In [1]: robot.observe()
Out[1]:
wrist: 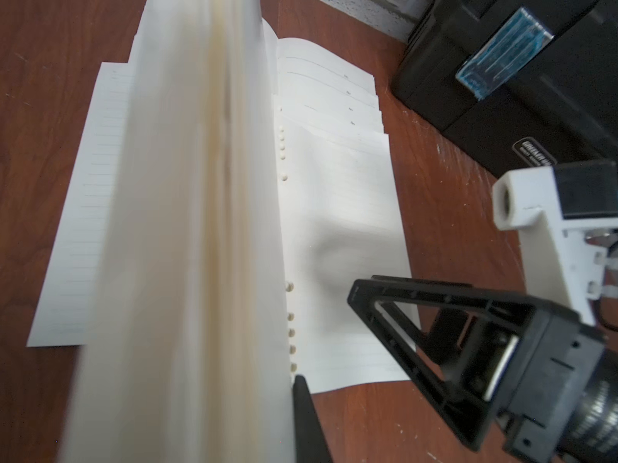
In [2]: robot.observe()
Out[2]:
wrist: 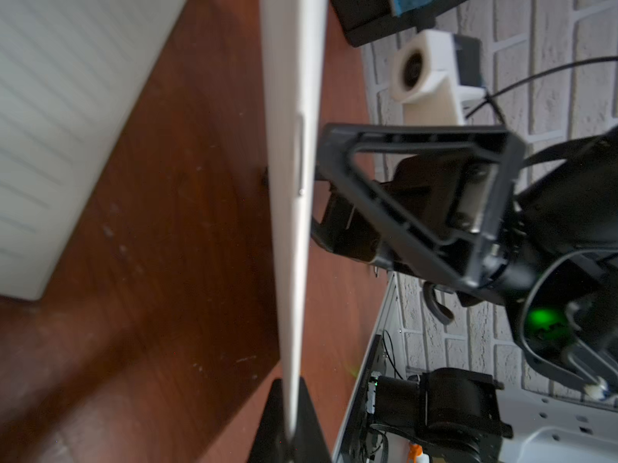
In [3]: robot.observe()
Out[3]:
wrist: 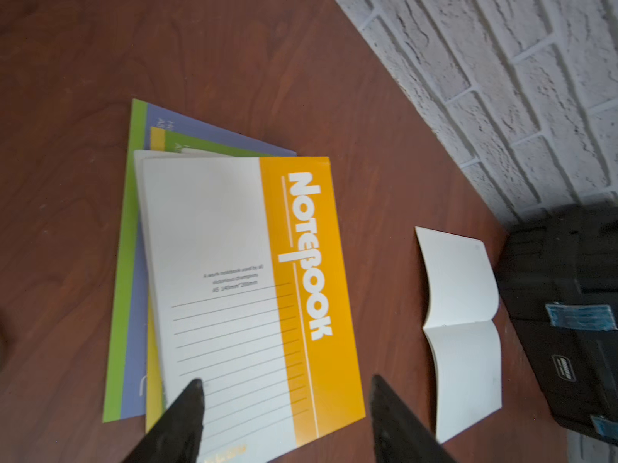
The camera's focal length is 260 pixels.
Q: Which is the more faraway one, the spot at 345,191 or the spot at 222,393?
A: the spot at 345,191
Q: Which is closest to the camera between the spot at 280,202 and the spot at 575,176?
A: the spot at 280,202
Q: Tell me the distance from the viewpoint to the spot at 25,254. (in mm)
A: 143 millimetres
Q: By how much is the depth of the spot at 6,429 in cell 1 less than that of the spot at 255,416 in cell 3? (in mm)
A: 63 millimetres
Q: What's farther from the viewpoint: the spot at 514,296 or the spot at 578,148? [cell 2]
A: the spot at 514,296
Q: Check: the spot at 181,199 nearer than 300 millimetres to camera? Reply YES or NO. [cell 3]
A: YES
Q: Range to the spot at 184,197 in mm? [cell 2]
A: 125 millimetres
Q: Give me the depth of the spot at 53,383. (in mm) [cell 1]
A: 133 millimetres
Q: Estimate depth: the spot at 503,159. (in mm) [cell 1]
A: 379 millimetres
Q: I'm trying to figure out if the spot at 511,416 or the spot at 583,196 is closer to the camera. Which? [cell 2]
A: the spot at 583,196
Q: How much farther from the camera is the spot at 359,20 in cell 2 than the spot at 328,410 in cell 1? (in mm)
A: 152 millimetres
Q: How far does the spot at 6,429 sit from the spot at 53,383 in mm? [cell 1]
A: 24 millimetres
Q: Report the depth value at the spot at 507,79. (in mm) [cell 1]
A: 305 millimetres
